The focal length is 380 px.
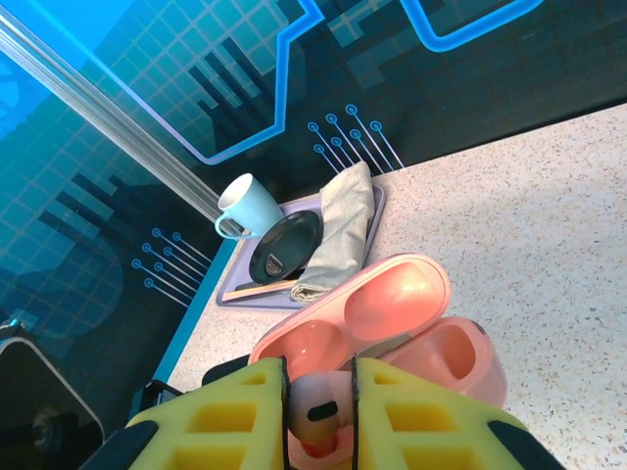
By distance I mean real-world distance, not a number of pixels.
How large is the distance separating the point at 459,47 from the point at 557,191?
0.639 feet

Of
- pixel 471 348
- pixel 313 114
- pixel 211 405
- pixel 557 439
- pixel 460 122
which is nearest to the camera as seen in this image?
pixel 211 405

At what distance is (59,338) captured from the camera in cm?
60.9

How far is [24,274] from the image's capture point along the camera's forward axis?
589 millimetres

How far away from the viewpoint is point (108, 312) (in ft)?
2.195

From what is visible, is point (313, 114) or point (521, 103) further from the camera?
point (313, 114)

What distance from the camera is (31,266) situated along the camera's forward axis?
598 millimetres

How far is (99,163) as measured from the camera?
0.696 meters

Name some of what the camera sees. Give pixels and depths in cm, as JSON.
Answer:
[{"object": "pink earbud", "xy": [317, 403], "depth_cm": 8.0}, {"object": "charging case", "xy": [397, 318], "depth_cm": 10.5}]

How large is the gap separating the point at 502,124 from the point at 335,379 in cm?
50.8

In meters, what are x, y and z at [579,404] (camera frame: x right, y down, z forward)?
(0.198, 0.124, 0.284)

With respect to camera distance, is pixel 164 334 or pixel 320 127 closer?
pixel 320 127

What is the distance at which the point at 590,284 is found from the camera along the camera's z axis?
33.0 cm

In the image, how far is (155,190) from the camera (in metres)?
0.770

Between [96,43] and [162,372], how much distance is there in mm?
563

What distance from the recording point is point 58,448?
8.5 centimetres

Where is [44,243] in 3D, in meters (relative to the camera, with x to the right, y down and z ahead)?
(-0.438, 0.007, 0.615)

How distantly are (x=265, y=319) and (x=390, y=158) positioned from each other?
1.032 feet
